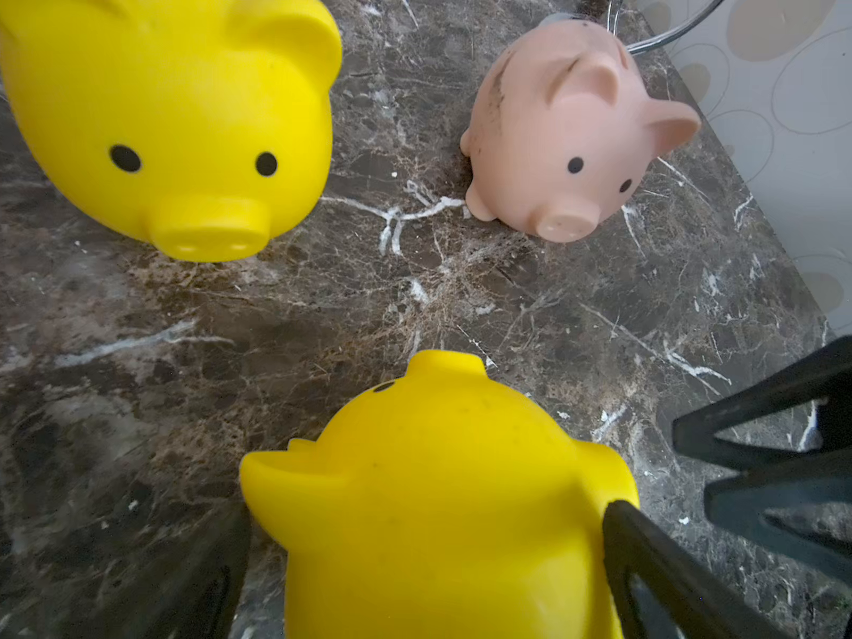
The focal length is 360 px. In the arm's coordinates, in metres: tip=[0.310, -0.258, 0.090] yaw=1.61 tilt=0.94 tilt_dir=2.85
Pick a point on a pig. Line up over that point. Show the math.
Pig: at (170, 105)
Going straight down, the gripper lands at: (424, 521)
Gap right in the image ≈ -0.078 m
Gap up in the image ≈ 0.097 m
Image right, in the arm's axes = (cos(yaw), sin(yaw)) = (cos(1.61), sin(1.61)) = (-0.039, 0.999)
Image up, in the arm's axes = (-sin(yaw), cos(yaw)) = (-0.999, -0.039)
Move = gap right × image right + gap up × image up = -0.078 × (-0.039, 0.999) + 0.097 × (-0.999, -0.039) = (-0.094, -0.082) m
Target = tip + move = (0.310, -0.258) + (-0.094, -0.082) = (0.216, -0.340) m
Distance to move = √((-0.094)² + (-0.082)²) = 0.125 m
Already lined up (within 0.02 m)? 0.125 ≥ 0.02, so no
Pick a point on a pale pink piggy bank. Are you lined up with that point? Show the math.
Pale pink piggy bank: at (561, 142)
Going straight down, the gripper lands at: (424, 521)
Gap right in the image ≈ 0.075 m
Gap up in the image ≈ 0.155 m
Image right, in the arm's axes = (cos(yaw), sin(yaw)) = (cos(1.61), sin(1.61)) = (-0.039, 0.999)
Image up, in the arm's axes = (-sin(yaw), cos(yaw)) = (-0.999, -0.039)
Move = gap right × image right + gap up × image up = 0.075 × (-0.039, 0.999) + 0.155 × (-0.999, -0.039) = (-0.158, 0.069) m
Target = tip + move = (0.310, -0.258) + (-0.158, 0.069) = (0.152, -0.189) m
Distance to move = √((-0.158)² + 0.069²) = 0.172 m
Lined up (within 0.02 m)? 0.172 ≥ 0.02, so no
